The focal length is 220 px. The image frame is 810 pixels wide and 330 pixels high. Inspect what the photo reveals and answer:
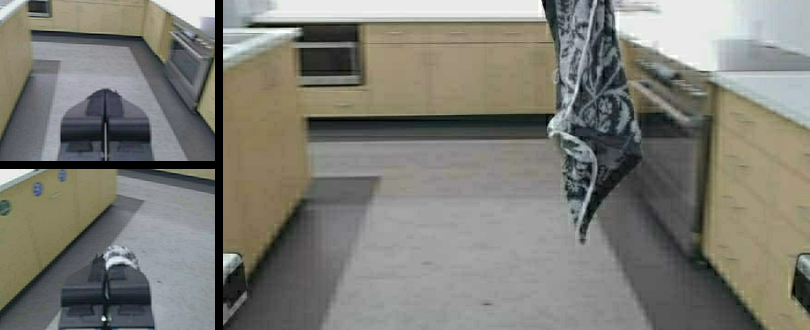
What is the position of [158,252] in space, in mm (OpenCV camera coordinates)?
(412, 63, 2073)

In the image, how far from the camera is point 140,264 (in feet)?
6.305

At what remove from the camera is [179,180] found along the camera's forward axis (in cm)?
352.0

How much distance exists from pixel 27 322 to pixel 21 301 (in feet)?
0.634

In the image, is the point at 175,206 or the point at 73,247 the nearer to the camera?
the point at 73,247

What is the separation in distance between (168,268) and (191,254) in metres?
0.333

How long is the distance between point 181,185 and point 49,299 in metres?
2.692

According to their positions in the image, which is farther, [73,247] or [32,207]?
[73,247]

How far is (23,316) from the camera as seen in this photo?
1486 mm

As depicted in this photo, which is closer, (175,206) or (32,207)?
(32,207)

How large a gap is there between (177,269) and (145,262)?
0.291 meters

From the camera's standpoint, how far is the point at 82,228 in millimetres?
2141

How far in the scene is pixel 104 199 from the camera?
2.418 meters

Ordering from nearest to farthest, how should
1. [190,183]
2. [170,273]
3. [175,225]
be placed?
[170,273] < [175,225] < [190,183]

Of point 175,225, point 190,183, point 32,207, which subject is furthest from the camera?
point 190,183

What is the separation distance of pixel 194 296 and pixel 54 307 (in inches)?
41.44

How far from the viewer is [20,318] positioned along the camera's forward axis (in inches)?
58.20

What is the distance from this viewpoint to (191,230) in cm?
237.6

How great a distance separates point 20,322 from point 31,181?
0.934 meters

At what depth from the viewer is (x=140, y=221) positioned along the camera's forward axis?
2.494 metres

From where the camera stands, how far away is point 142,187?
10.659 ft

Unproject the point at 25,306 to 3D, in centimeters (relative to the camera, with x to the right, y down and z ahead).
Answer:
(-65.6, 44.0, 155.1)

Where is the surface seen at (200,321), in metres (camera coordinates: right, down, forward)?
(0.588, 0.530, 1.493)
